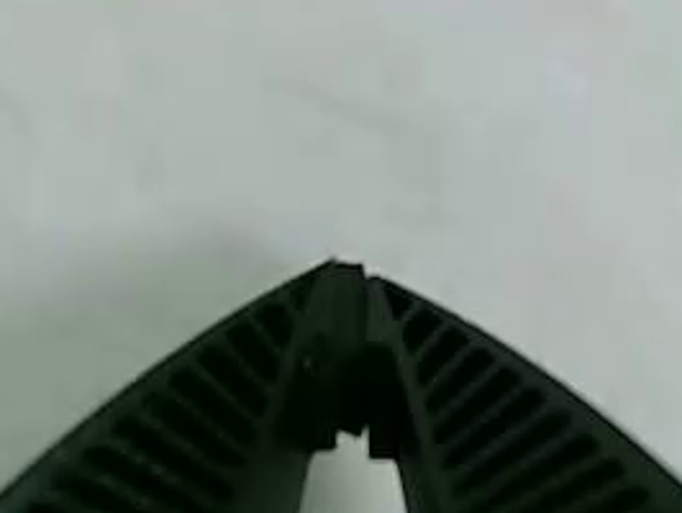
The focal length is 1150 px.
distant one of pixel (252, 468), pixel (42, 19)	Pixel (42, 19).
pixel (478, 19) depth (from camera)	0.15 metres.
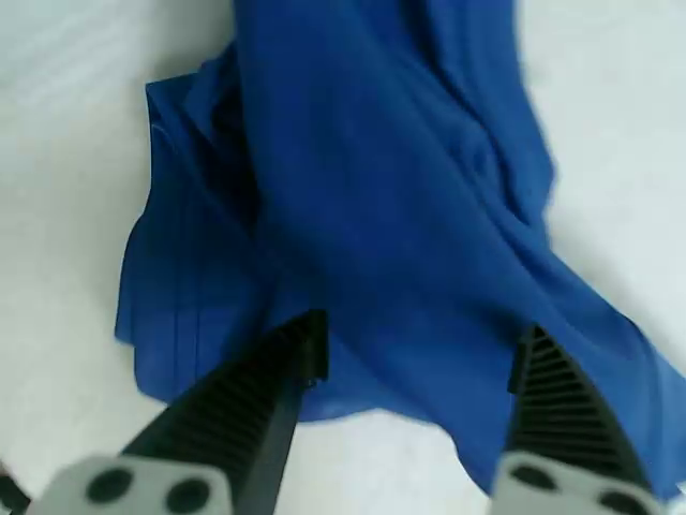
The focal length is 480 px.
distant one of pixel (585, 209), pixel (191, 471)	Pixel (585, 209).
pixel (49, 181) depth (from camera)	0.16 metres.
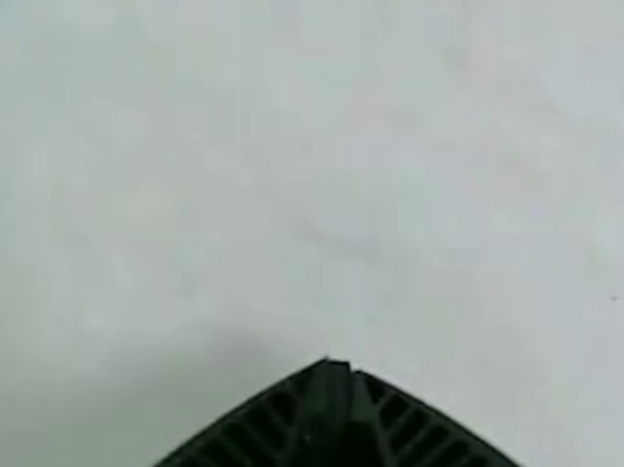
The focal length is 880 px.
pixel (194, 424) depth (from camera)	0.15 metres.
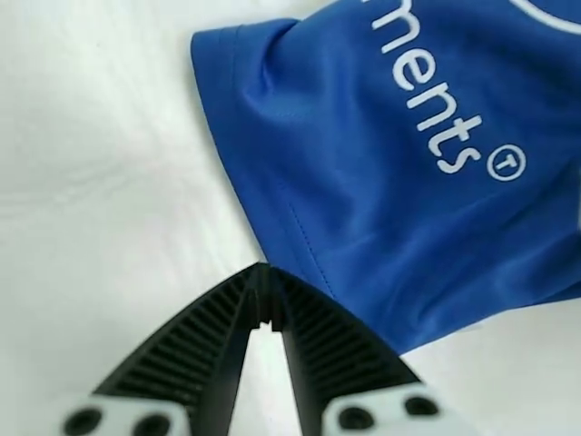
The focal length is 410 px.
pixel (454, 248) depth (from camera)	0.16 metres.
